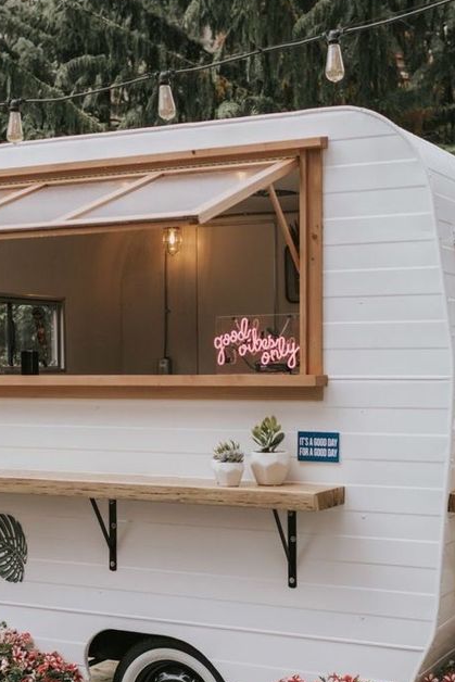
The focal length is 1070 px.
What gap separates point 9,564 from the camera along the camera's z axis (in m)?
5.94

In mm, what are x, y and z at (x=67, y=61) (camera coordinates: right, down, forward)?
(-1978, -3458, 13436)

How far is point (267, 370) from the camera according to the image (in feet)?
18.8

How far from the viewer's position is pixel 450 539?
4835 millimetres

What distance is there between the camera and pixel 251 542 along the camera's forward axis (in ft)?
16.9

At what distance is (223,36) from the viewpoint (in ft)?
40.4

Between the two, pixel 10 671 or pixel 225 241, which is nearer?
pixel 10 671

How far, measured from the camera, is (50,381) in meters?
5.73

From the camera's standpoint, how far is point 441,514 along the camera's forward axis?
15.5 feet

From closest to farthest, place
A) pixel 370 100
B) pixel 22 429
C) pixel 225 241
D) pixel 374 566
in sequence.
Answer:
pixel 374 566
pixel 22 429
pixel 225 241
pixel 370 100

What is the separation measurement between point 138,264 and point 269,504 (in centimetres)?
499

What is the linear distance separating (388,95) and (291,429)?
7187 mm

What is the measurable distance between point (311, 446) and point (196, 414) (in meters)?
0.63

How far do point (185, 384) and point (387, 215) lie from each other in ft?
4.23

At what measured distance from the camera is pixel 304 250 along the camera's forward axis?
5.14 metres

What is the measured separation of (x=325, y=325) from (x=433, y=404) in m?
0.67

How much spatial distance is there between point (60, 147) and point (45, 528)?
2.09 m

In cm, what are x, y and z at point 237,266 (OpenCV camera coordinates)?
(8, -62, 906)

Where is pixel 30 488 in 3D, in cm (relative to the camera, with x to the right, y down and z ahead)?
(-101, 76, 548)

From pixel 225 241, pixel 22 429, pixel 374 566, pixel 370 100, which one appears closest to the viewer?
pixel 374 566

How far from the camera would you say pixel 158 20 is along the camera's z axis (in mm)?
12529

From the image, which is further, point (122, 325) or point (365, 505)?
point (122, 325)

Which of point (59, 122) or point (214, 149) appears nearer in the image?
point (214, 149)
